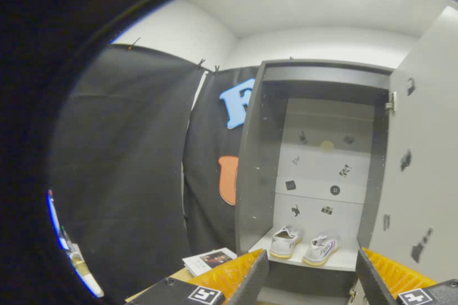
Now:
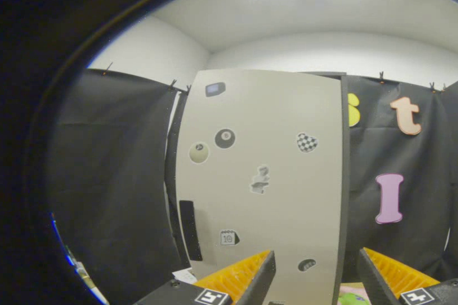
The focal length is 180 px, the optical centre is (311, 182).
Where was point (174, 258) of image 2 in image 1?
[184, 244]
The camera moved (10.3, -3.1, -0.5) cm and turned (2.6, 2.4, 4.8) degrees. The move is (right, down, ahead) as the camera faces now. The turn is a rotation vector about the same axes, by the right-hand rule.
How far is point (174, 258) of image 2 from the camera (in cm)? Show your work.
Same point in image 1: (184, 244)
Lens distortion: too large to triangulate
Depth ~ 85.3 cm
